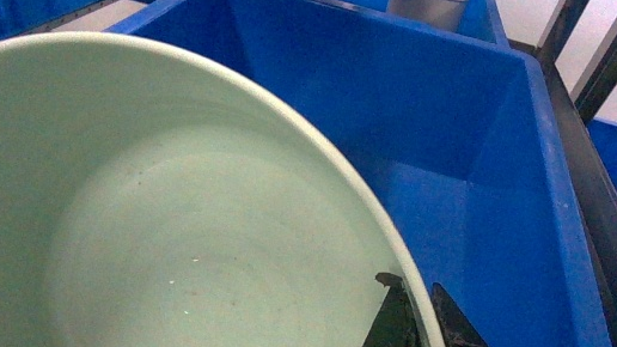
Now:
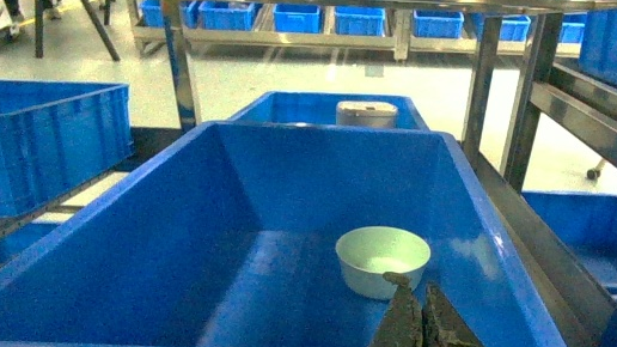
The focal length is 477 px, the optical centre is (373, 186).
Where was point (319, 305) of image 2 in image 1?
hidden
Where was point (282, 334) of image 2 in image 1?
hidden
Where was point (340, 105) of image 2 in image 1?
out of view
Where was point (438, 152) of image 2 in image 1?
[512, 82]
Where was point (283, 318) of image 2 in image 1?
hidden
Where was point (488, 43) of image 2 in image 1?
out of view
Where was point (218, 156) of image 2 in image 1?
[222, 23]
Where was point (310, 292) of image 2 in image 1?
hidden
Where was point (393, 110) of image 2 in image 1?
out of view
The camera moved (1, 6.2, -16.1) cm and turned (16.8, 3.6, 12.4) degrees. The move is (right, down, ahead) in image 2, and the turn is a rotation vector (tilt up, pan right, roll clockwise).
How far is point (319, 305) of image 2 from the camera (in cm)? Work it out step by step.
Match in image 1: hidden, so can't triangulate
Depth by eye: about 57.3 cm
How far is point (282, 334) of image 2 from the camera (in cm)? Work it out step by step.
Match in image 1: hidden, so can't triangulate
Depth by eye: about 52.0 cm
